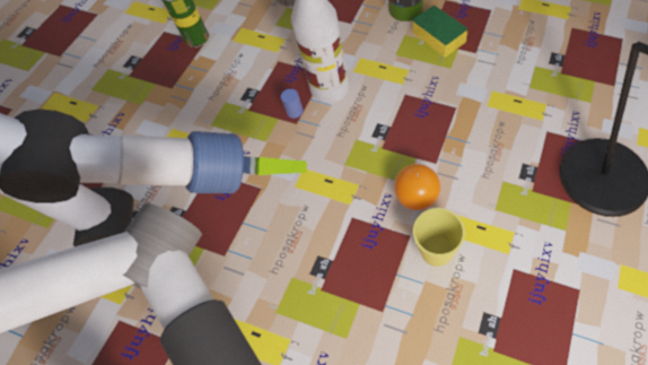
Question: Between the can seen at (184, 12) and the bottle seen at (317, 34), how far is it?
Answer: about 340 mm

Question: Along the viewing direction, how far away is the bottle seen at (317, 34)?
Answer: about 816 mm

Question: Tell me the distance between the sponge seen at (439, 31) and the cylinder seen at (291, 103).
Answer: about 334 mm

